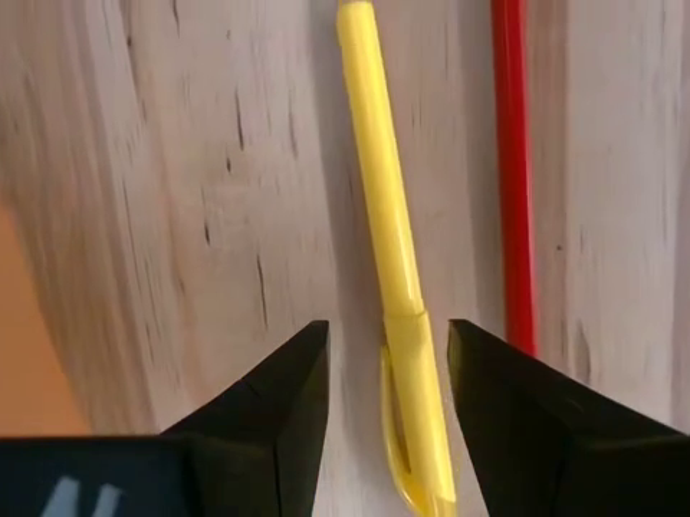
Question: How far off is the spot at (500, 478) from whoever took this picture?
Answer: Depth: 0.078 metres.

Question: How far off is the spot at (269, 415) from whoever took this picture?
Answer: Depth: 0.062 metres.

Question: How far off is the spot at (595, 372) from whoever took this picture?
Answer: Depth: 0.126 metres.

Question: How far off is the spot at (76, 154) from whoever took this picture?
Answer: Depth: 0.124 metres.

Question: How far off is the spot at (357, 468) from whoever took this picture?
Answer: Depth: 0.136 metres.

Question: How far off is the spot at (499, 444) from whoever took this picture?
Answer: Depth: 0.078 metres.

